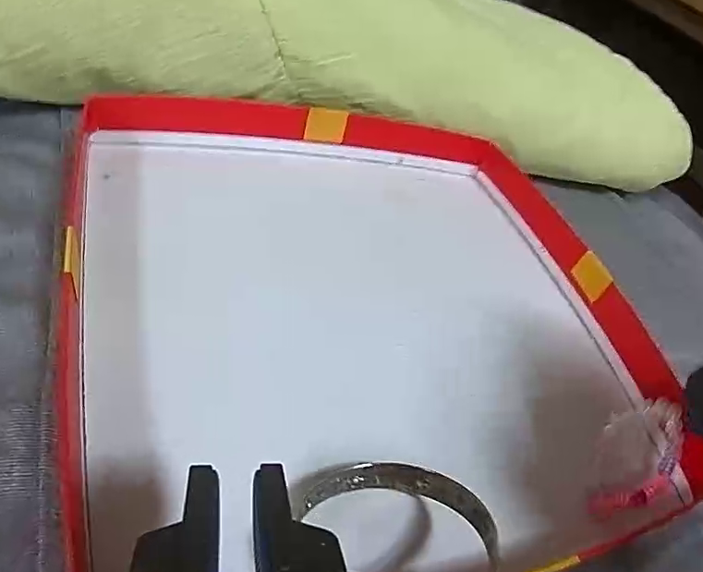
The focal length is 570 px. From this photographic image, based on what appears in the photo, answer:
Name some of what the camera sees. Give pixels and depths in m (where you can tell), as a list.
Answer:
- red tray [613,313]: 0.288 m
- silver bangle [404,482]

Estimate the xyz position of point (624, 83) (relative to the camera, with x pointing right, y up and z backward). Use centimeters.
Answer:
(24.7, 17.7, -43.5)

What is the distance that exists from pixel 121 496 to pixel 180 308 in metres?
0.084

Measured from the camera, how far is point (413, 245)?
0.973 feet

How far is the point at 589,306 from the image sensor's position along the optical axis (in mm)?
304

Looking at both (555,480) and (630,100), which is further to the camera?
(630,100)

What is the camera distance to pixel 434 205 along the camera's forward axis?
1.106 feet

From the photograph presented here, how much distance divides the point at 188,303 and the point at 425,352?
0.331 feet

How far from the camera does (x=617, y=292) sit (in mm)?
287

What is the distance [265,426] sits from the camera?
189 millimetres

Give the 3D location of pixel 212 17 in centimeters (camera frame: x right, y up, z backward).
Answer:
(-7.2, 15.5, -29.0)

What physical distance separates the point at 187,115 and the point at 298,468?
207mm

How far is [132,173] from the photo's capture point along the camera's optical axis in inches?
10.64

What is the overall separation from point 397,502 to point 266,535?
10.5 centimetres

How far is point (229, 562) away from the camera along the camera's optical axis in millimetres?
152

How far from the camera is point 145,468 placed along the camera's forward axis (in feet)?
0.538

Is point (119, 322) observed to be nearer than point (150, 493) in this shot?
No

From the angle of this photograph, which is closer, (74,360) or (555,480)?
(74,360)
